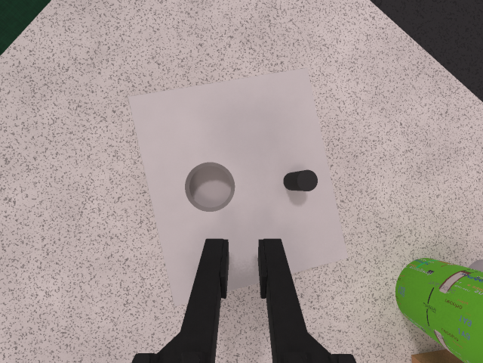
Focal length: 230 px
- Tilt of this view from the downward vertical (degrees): 7
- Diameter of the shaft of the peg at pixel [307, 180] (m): 0.015
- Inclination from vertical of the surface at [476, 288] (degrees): 2
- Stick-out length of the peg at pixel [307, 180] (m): 0.031
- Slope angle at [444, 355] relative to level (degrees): 90
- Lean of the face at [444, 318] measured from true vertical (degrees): 2
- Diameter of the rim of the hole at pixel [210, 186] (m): 0.039
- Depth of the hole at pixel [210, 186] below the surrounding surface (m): 0.037
